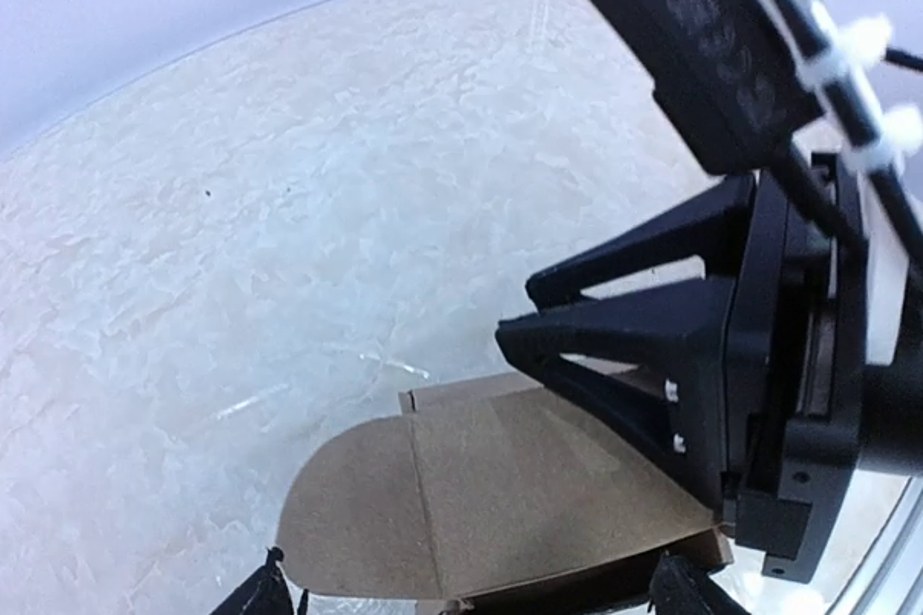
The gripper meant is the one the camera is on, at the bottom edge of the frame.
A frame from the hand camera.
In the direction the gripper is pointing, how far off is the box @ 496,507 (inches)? Roughly 1.4 inches.
